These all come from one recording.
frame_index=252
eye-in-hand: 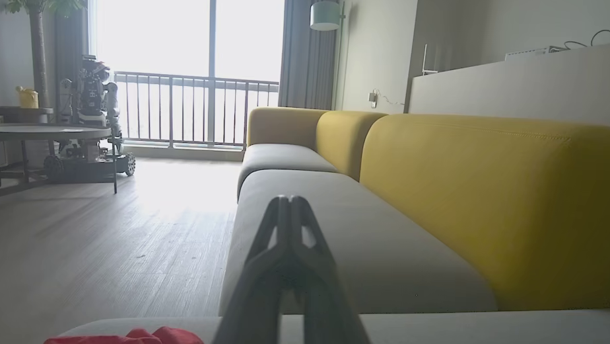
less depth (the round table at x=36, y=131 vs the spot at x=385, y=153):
The spot at x=385, y=153.
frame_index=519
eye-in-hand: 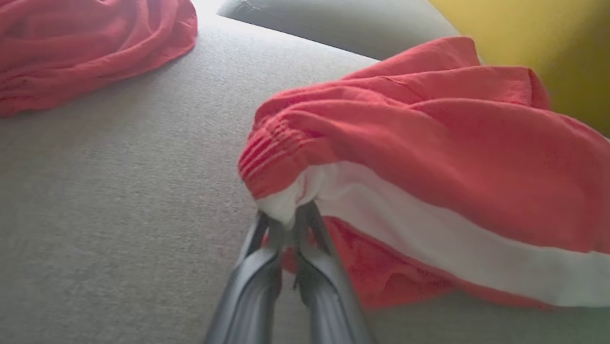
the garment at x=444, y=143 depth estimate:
0.5 ft.
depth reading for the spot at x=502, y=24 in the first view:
5.2 ft.
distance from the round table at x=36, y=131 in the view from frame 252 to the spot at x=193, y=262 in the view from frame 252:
4.1 ft.
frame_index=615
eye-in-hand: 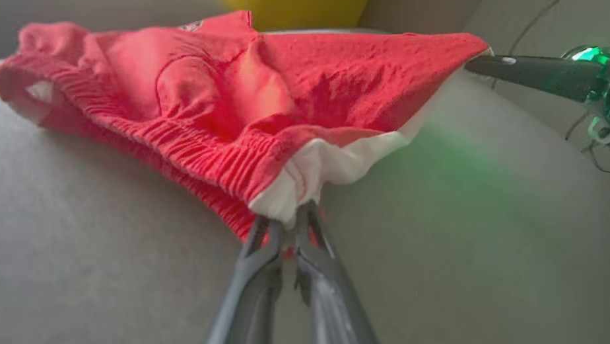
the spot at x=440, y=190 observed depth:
0.9 ft.
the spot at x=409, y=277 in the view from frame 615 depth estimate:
0.6 ft.
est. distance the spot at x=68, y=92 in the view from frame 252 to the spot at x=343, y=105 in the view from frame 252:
8.0 ft.
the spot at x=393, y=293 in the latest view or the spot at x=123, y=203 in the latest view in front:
The spot at x=123, y=203 in the latest view.
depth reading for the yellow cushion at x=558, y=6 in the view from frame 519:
2.1 ft.
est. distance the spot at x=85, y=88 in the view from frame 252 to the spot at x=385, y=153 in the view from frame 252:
7.9 ft.
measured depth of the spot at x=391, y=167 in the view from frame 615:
0.9 ft.
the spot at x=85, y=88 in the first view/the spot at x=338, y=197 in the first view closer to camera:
The spot at x=338, y=197 in the first view.
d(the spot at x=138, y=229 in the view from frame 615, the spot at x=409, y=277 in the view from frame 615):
0.5 ft.
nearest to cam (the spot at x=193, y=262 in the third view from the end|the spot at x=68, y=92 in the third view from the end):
The spot at x=193, y=262 in the third view from the end.
